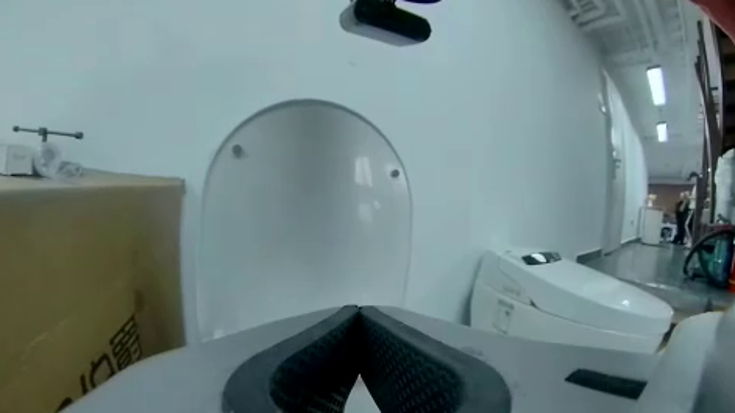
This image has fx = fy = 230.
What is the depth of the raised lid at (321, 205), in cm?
38.0
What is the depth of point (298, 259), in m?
0.361
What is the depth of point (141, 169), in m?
0.443
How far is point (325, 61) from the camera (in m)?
0.614
